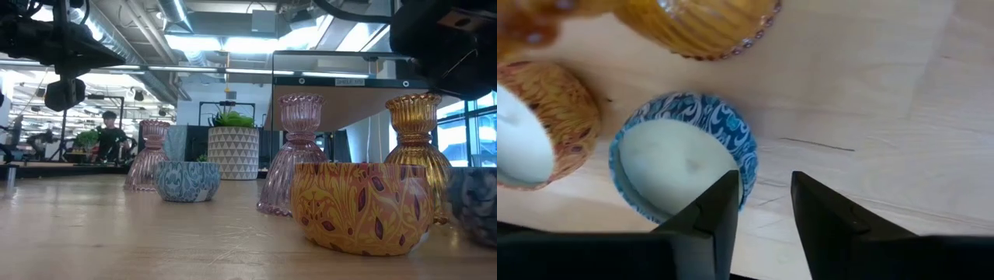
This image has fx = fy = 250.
To touch the blue-patterned candle holder at pixel <683, 163>, the robot must shift its gripper 38 millimeters to the left, 6 millimeters up and 7 millimeters forward.
Per the wrist feed, pointing the jaws at the orange-patterned holder at pixel <540, 123> needs a move up.
The off-center distance of the orange-patterned holder at pixel <540, 123> from the gripper centerline is 95 millimeters to the left.
